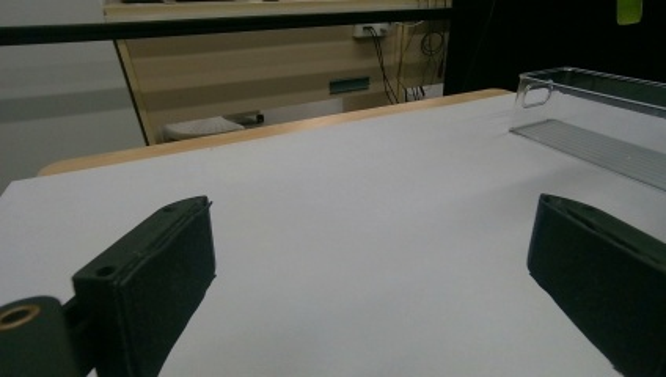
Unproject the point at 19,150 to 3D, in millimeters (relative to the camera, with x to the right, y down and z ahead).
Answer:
(-1074, -131, 1156)

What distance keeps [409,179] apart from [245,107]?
1.25 meters

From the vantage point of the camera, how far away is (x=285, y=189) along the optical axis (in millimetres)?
332

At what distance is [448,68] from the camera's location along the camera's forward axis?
1542mm

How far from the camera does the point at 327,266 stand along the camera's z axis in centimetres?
23.9

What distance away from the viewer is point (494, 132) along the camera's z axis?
448mm

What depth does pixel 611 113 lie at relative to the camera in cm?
34.0

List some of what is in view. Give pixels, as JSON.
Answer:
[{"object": "clear tray", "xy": [597, 118]}, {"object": "phone case", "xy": [629, 10]}]

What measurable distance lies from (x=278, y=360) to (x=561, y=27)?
1298 mm

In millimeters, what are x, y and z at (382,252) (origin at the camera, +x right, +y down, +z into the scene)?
(36, 47, 250)

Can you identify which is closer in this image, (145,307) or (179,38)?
(145,307)

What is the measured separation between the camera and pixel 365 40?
1532mm

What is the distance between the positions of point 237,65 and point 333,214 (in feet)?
4.08

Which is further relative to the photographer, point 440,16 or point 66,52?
point 440,16

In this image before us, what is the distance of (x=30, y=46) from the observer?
105.5 centimetres

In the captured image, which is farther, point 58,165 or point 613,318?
point 58,165

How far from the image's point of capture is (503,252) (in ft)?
0.81

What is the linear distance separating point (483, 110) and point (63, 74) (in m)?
1.30
